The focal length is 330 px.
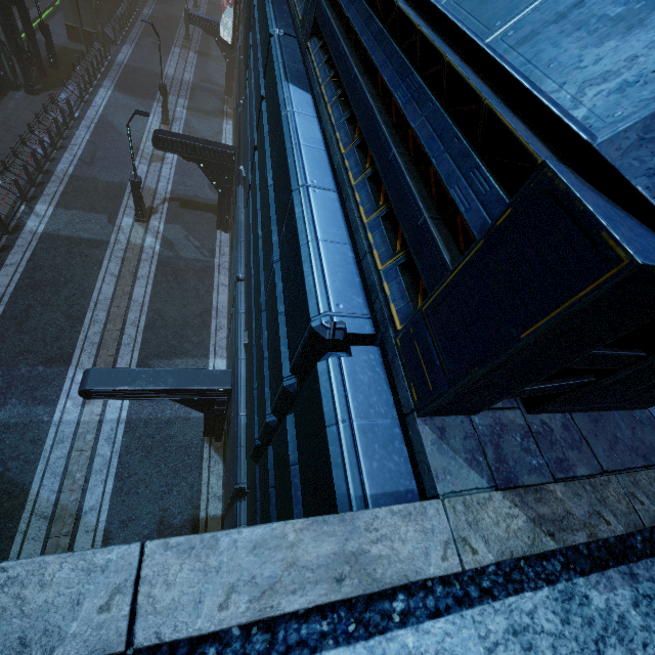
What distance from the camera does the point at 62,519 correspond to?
1009 centimetres

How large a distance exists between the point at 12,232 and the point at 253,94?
1446 centimetres

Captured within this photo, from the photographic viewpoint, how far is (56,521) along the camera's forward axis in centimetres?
1002

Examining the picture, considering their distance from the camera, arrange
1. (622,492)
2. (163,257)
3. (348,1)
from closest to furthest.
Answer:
1. (622,492)
2. (348,1)
3. (163,257)

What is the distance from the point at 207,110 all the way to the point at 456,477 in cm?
3286

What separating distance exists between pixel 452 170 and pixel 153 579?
6.95ft

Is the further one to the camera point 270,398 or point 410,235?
point 270,398

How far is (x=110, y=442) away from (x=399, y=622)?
1343cm

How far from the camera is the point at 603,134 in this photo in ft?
3.58

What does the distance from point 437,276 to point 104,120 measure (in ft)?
94.4

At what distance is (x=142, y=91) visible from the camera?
25297mm

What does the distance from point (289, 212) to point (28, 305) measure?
1575 centimetres

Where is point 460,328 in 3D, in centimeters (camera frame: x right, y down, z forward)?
(61, 0, 151)

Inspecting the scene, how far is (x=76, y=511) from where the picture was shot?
1030cm

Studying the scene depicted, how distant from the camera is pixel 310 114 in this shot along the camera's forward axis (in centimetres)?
397

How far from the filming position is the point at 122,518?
1056cm

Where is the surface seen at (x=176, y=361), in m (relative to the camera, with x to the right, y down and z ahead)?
(-6.47, 1.47, 14.04)

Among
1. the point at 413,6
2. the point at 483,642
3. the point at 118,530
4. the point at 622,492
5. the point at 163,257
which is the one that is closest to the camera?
the point at 483,642

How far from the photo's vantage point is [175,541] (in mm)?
1154

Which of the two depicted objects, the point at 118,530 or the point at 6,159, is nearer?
the point at 118,530

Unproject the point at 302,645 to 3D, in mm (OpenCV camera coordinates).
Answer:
(-87, 1106, 1140)

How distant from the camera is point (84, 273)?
15.0 meters
